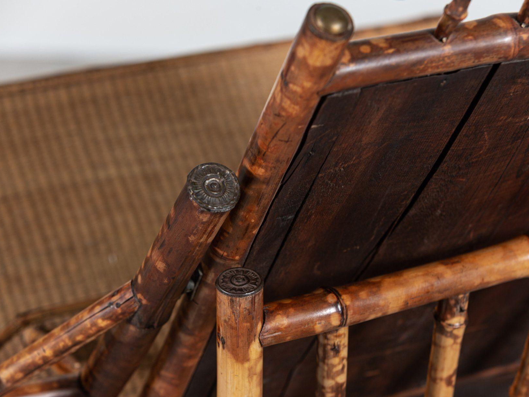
<question>Tell me how far it is between the spot at pixel 452,225 and the tiger bamboo pole at pixel 61,340. Roughly is fine. Spell it out.</question>
<answer>twelve inches</answer>
<question>Tell me how far it is between the metal rosette ornament at pixel 213,187 and the spot at pixel 426,129. Roughly is fine. Spell it out.</question>
<answer>six inches</answer>
<question>what depth is the tiger bamboo pole at pixel 61,340 at
Roughly is fine. Spell it out.</question>
<answer>twenty-nine inches</answer>
<question>Is the spot at pixel 266,129 or the spot at pixel 452,225 the nearer one?</question>
<answer>the spot at pixel 266,129</answer>
